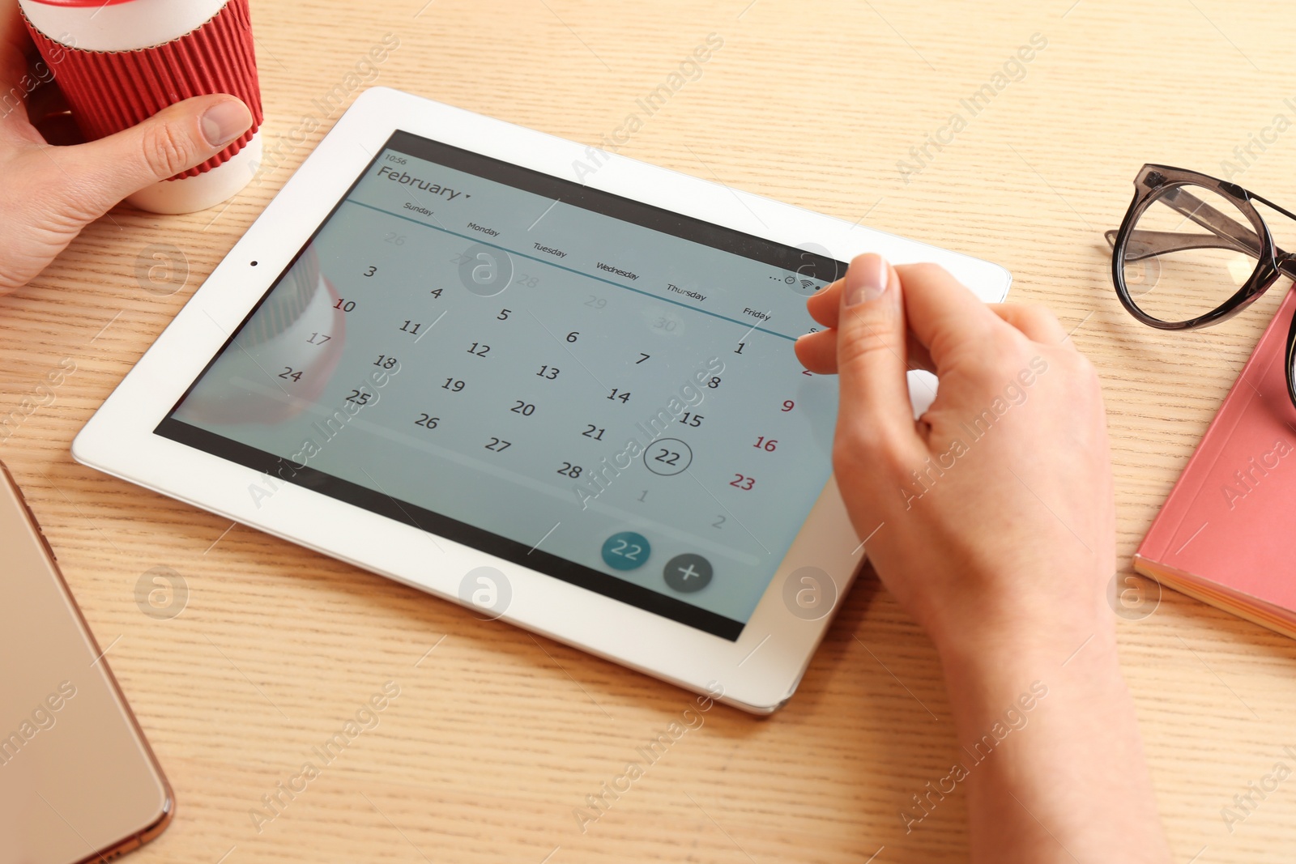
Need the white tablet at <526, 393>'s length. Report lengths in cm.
23.2 centimetres
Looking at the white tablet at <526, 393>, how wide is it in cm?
15.3 centimetres
